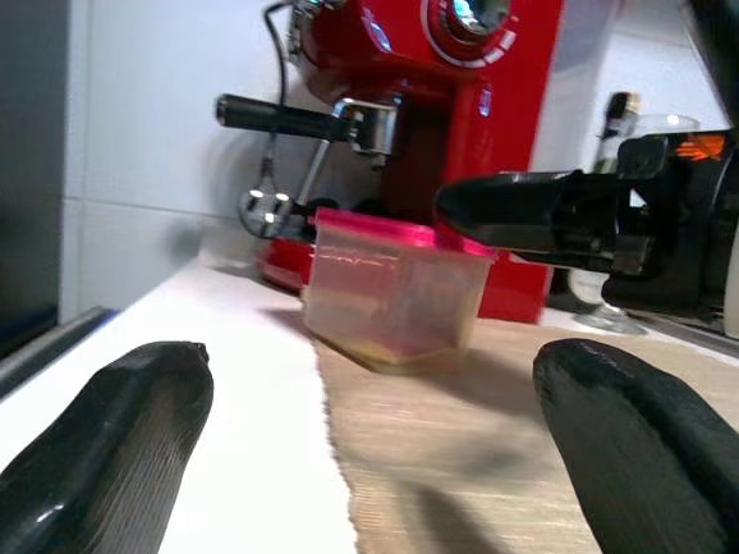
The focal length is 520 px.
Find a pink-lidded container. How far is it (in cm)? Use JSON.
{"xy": [394, 294], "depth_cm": 25.2}
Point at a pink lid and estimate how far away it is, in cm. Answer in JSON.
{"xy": [408, 233], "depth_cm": 24.8}
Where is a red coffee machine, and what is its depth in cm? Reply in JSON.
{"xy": [434, 83], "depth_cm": 41.3}
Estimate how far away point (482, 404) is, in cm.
21.6
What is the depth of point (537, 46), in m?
0.399
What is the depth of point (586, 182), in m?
0.183
